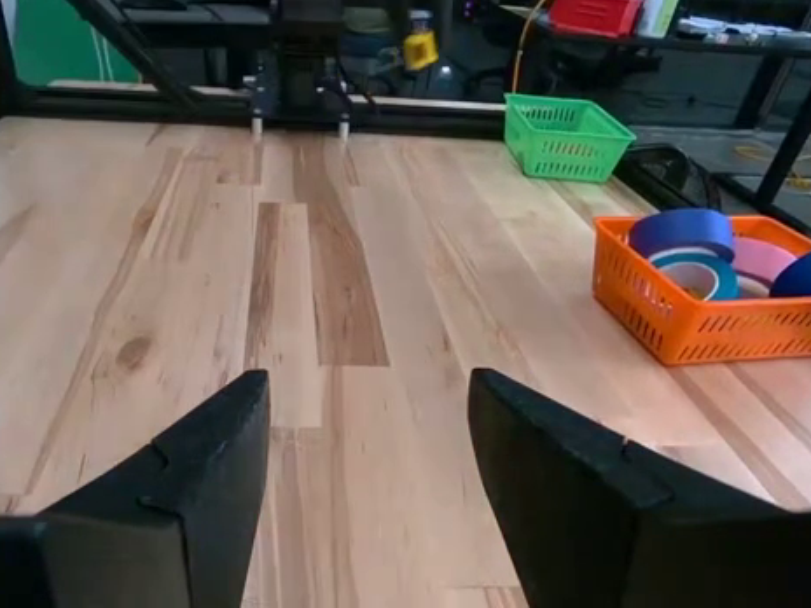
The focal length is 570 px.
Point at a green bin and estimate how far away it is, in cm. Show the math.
Position in the image: (567, 138)
Edges: (505, 133), (627, 145)
Size in pixels = √((627 - 505)² + (145 - 133)²) = 123 px
Actual size ≈ 13.5 cm
Depth = focal length × actual size / size in pixels = 570 × 13.5 / 123 = 62.6 cm
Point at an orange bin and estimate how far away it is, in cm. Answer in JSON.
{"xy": [694, 331], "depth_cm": 33.6}
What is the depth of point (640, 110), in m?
4.020
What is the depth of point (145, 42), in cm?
66.7
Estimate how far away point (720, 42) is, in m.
2.138
